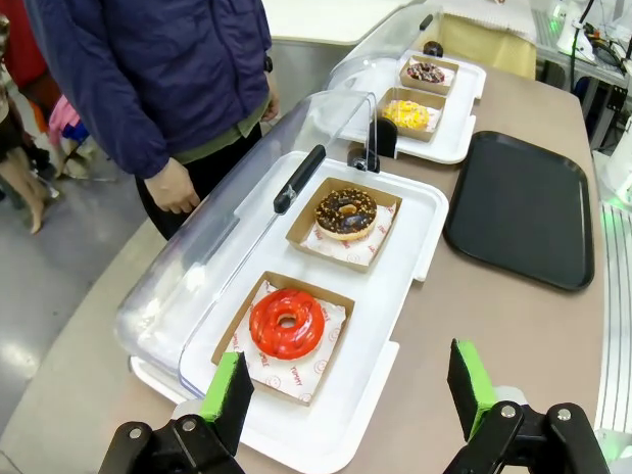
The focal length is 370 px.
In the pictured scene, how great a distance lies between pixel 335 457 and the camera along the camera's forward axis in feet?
1.121

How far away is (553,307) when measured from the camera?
1.485 ft

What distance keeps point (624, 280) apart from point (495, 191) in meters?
0.388

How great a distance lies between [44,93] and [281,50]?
173.1 centimetres

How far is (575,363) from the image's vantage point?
15.56 inches

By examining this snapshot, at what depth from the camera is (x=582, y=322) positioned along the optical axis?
1.416 feet

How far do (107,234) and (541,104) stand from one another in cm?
211.0

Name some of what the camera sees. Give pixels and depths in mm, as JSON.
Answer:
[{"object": "red donut", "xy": [287, 322], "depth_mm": 452}]

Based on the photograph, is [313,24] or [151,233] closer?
[313,24]

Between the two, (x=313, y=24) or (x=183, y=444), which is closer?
(x=183, y=444)

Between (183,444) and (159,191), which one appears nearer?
(183,444)

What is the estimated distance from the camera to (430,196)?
57.4cm

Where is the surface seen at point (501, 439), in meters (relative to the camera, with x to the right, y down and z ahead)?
(0.052, 0.056, 0.083)

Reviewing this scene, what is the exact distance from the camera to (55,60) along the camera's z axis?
440 millimetres

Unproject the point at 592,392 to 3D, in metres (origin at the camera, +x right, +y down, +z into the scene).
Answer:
(0.370, 0.207, 0.364)

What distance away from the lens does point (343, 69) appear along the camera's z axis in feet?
2.166

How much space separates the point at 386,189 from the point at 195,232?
351 millimetres

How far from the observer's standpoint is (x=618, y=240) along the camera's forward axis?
0.659m
